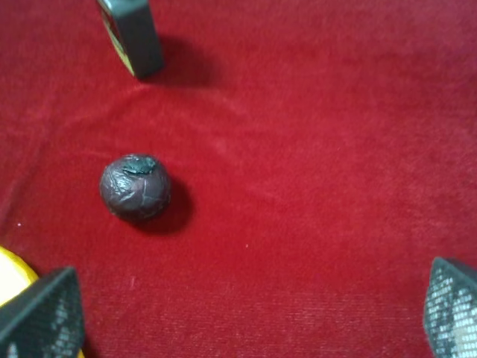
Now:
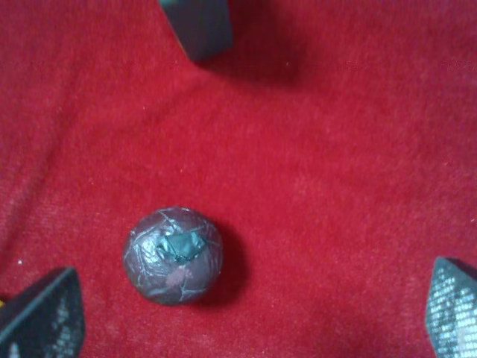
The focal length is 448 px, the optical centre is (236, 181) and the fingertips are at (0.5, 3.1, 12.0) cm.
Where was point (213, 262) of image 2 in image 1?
[163, 178]
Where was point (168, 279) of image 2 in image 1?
[132, 186]
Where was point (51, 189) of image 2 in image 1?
[43, 171]
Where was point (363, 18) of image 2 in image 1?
[245, 45]
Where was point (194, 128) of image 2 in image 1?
[143, 119]
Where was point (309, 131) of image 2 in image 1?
[222, 111]
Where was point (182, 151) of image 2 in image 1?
[136, 133]
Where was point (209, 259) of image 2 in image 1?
[160, 176]
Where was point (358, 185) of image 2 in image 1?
[260, 138]
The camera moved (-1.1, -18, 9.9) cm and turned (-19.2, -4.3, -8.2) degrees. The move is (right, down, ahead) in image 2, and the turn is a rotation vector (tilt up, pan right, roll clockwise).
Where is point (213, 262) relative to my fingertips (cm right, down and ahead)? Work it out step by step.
Same point in image 1: (163, 178)
Lens distortion: small
Without the rotation = (163, 178) rotated by (19.2, 4.3, 8.2) degrees = (206, 14)
Shift in y = 14 - 262 = -248 px
Pixels from centre = 14 - 181 = -167 px
Depth = (focal length × move down - pixels from centre × move ahead) / shift = (448 × (-18) - (-167) × 9.9) / (-248) = (-8064 - (-1653.3)) / (-248) = -6410.7 / (-248) = 25.8 cm
Right of the camera = (x - centre x) × depth / focal length = (213 - 236) × 25.8 / 448 = -1.3 cm
Down from the camera = (y - centre y) × depth / focal length = (262 - 181) × 25.8 / 448 = 4.7 cm
From the fingertips = (right, down, depth) - fingertips = (-1.3, 4.7, 25.8) - (0.5, 3.1, 12.0) = (-1.8, 1.6, 13.8) cm
Between the fingers? no
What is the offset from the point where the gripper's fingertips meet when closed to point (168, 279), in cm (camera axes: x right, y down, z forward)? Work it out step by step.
Same point in image 1: (132, 186)
Lens distortion: small
Without the rotation = (132, 186) rotated by (19.2, 4.3, 8.2) degrees = (173, 19)
Shift in y = 19 - 279 = -260 px
Pixels from centre = 19 - 181 = -162 px
Depth = (focal length × move down - pixels from centre × move ahead) / shift = (448 × (-18) - (-162) × 9.9) / (-260) = (-8064 - (-1603.8)) / (-260) = -6460.2 / (-260) = 24.8 cm
Right of the camera = (x - centre x) × depth / focal length = (168 - 236) × 24.8 / 448 = -3.8 cm
Down from the camera = (y - centre y) × depth / focal length = (279 - 181) × 24.8 / 448 = 5.4 cm
From the fingertips = (right, down, depth) - fingertips = (-3.8, 5.4, 24.8) - (0.5, 3.1, 12.0) = (-4.3, 2.3, 12.8) cm
Between the fingers? no
